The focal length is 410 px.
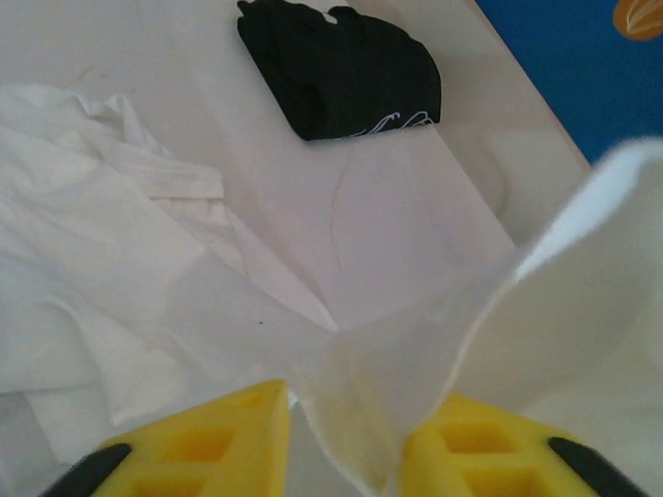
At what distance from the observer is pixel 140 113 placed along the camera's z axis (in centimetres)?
34.1

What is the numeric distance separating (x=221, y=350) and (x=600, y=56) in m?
0.550

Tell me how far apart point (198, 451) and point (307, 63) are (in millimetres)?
400

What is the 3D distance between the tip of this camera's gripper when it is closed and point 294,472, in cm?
23.6

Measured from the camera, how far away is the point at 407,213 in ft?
1.602

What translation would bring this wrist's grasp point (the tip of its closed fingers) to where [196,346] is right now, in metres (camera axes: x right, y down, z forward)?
(-0.099, 0.035, 0.197)

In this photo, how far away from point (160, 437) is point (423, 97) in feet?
1.766

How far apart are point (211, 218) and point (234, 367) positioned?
0.402ft

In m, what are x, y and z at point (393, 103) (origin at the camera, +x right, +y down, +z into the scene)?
(0.073, -0.174, 0.487)

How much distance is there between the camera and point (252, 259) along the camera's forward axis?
0.347m

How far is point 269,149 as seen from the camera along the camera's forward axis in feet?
1.333

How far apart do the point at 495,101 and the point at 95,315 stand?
0.568 m

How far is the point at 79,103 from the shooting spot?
1.033ft

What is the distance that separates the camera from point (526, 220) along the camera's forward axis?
638mm

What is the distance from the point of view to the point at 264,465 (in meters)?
0.067

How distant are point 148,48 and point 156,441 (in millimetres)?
400

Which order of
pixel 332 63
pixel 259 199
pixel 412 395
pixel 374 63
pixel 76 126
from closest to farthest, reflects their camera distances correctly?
pixel 412 395, pixel 76 126, pixel 259 199, pixel 332 63, pixel 374 63

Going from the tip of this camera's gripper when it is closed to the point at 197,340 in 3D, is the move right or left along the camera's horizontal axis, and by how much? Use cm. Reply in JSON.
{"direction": "left", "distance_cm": 9.8}

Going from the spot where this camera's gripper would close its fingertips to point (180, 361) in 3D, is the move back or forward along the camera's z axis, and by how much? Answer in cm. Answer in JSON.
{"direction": "forward", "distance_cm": 18.8}

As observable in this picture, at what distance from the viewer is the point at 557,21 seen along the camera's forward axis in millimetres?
503

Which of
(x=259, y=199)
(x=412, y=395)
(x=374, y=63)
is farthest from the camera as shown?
(x=374, y=63)

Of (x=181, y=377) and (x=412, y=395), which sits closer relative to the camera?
(x=412, y=395)

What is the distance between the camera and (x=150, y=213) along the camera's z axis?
1.023 feet

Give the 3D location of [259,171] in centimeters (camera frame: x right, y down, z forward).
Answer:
(-6.9, -7.3, 38.8)

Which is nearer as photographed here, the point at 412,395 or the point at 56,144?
the point at 412,395

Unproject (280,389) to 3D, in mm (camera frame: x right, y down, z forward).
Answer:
(-11, 29, 84)

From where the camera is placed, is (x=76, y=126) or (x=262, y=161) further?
(x=262, y=161)
